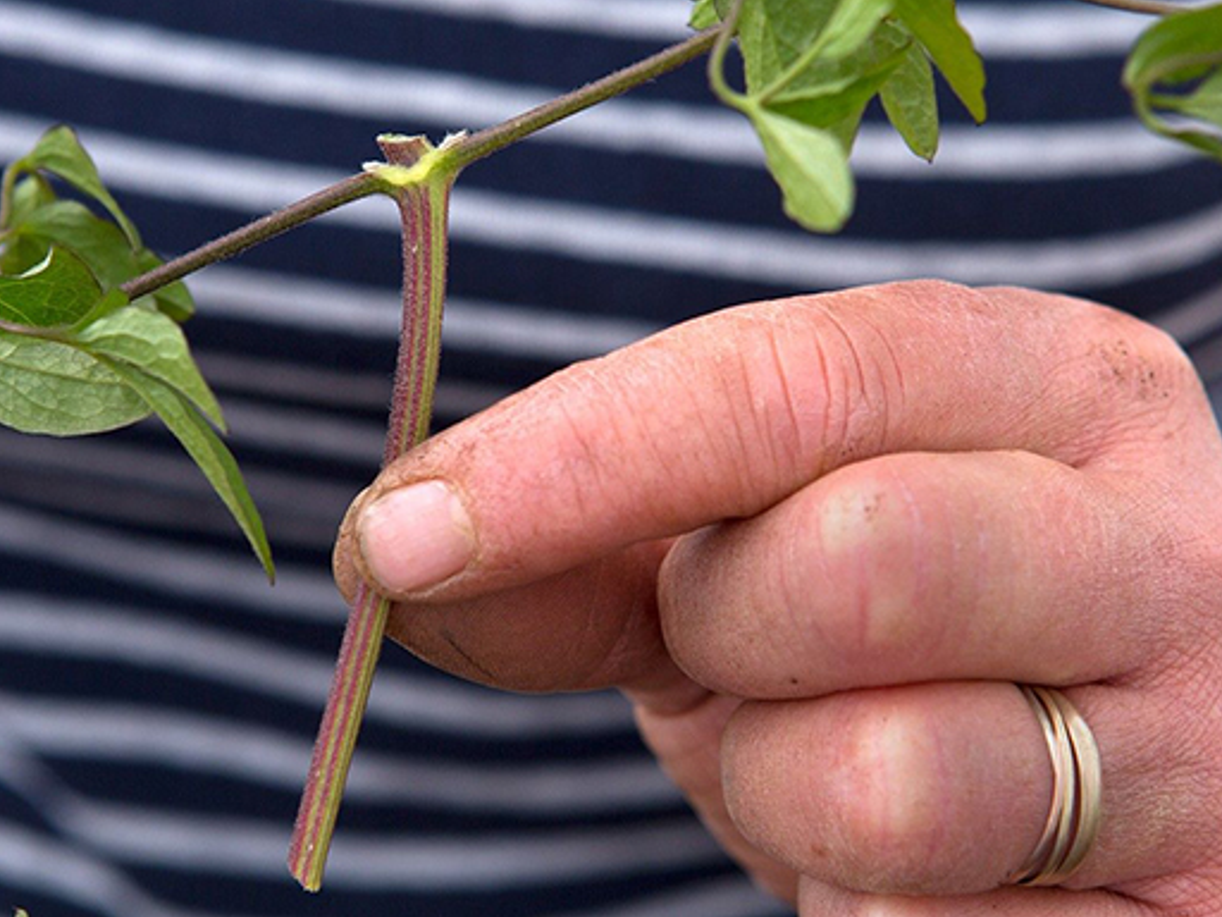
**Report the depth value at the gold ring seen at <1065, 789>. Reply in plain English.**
In camera coordinates, the gold ring seen at <1065, 789> has a depth of 0.239 m.

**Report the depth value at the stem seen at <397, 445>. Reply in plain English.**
In camera coordinates, the stem seen at <397, 445> has a depth of 0.229 m.

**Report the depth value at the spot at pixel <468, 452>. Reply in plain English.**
In camera coordinates, the spot at pixel <468, 452> has a depth of 0.224 m.

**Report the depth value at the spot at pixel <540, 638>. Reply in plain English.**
In camera coordinates, the spot at pixel <540, 638> has a depth of 0.248 m.

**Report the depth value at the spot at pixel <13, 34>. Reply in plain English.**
In camera coordinates, the spot at pixel <13, 34> has a depth of 0.340 m.

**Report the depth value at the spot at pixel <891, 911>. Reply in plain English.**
In camera coordinates, the spot at pixel <891, 911> has a depth of 0.247 m.

